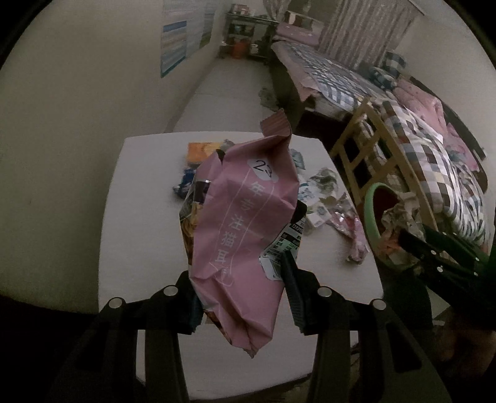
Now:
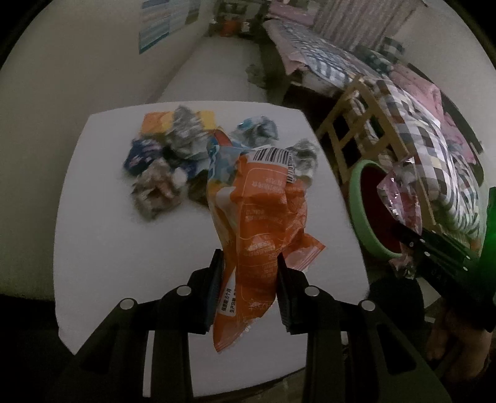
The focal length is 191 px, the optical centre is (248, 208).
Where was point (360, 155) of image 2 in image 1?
[371, 176]
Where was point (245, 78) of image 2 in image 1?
[258, 102]
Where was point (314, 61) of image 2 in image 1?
[325, 87]
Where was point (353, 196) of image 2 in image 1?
[367, 215]
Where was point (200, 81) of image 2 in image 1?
[216, 105]
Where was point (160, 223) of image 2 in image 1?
hidden
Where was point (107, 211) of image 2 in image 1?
[159, 231]
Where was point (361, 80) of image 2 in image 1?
[369, 103]
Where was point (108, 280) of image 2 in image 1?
hidden
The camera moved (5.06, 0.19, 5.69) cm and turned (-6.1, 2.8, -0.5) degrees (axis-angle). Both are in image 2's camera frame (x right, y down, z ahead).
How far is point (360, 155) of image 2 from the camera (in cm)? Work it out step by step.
In image 1: (371, 176)
Lens distortion: too large to triangulate
Estimated depth: about 65.8 cm
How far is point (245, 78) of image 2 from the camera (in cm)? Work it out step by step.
In image 1: (258, 102)
Lens distortion: too large to triangulate
Estimated depth: about 126.7 cm
